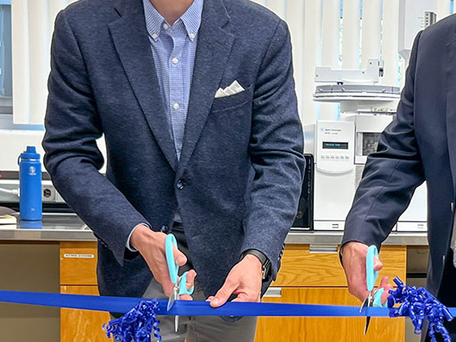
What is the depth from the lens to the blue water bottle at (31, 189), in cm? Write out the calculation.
Opposite edges: (29, 145), (30, 223)
True span parallel to the image plane ≈ 27.8 cm
Apparent span = sqrt((30 - 29)^2 + (223 - 145)^2) = 78 px
Focal length ≈ 980 px
Distance = focal length * true span / apparent span = 980 * 27.8 / 78 = 349.3 cm
